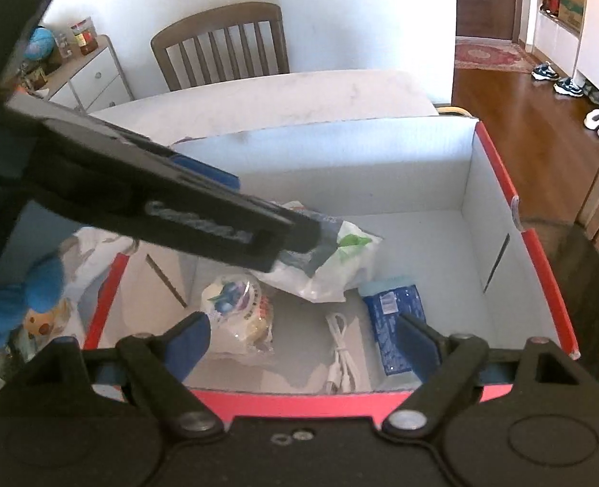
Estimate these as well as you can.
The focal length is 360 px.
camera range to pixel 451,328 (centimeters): 26.9
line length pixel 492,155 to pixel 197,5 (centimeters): 121.0
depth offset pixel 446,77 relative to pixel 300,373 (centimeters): 91.9
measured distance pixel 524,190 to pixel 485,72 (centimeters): 118.3
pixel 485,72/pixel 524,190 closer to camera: pixel 524,190
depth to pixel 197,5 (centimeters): 102.2
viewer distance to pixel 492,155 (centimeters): 23.9
